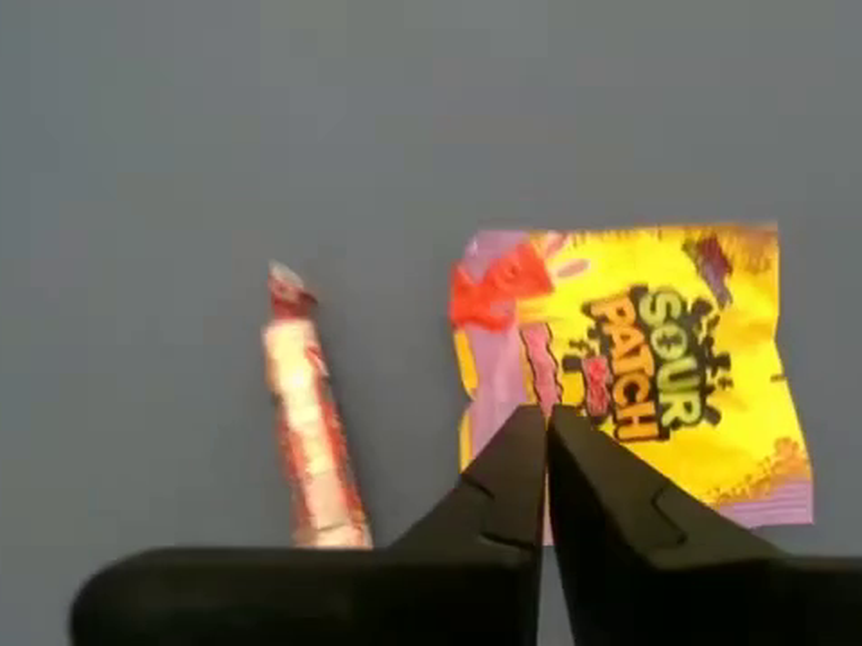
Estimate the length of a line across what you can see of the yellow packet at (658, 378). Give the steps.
Real size ≈ 7.6 cm
Opposite edges: (462, 383), (785, 375)
Size in pixels = √((785 - 462)² + (383 - 375)²) = 323 px
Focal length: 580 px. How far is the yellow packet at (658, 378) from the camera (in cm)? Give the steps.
Distance from the camera = focal length × real size / size in pixels = 580 × 7.6 / 323 = 13.6 cm
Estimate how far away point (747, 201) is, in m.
0.153
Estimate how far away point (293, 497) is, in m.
0.138
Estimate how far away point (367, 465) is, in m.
0.140
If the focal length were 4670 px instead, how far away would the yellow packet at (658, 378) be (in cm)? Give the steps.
Distance from the camera = focal length × real size / size in pixels = 4670 × 7.6 / 323 = 109.9 cm
